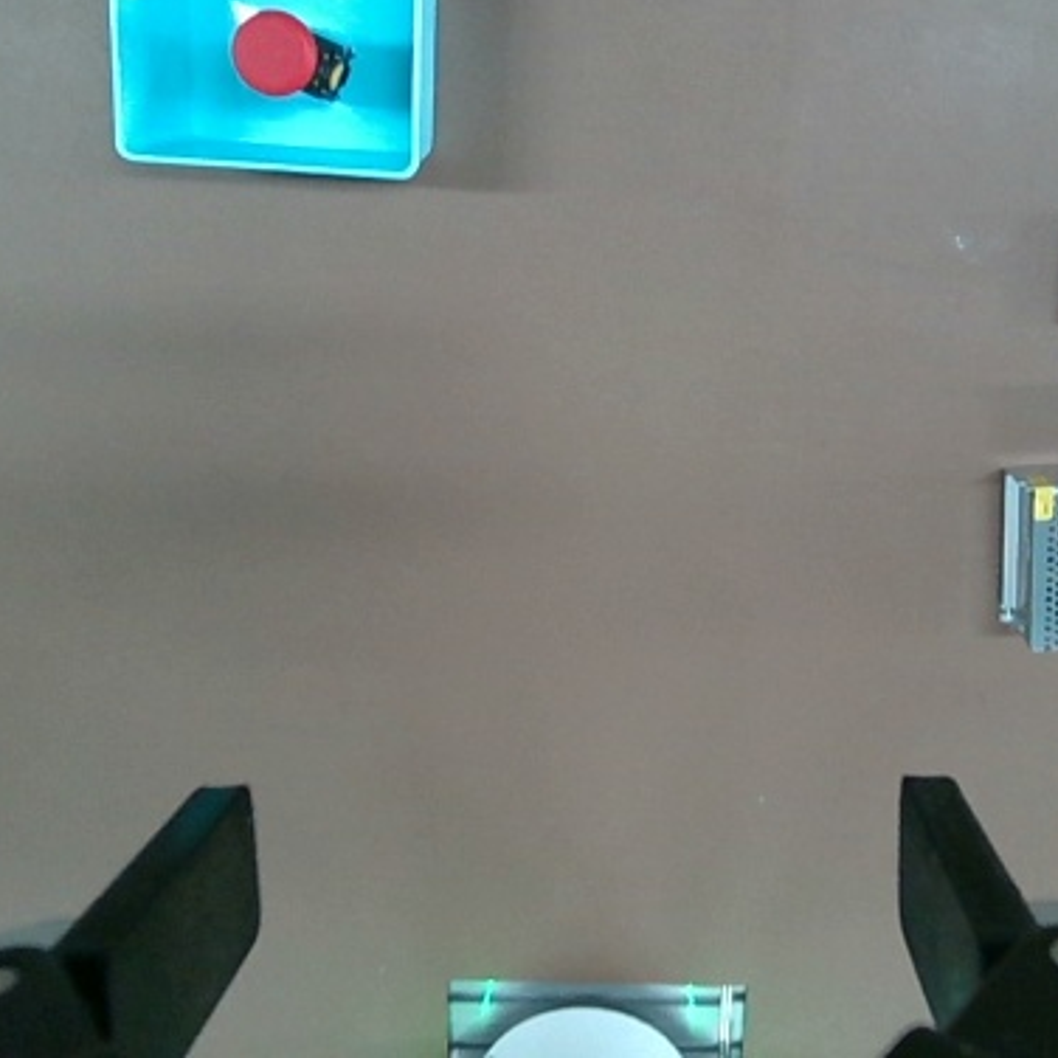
<question>To grasp the red button at (271, 46), what opening width is needed?
(A) 68 mm (B) 39 mm</question>
<answer>(B) 39 mm</answer>
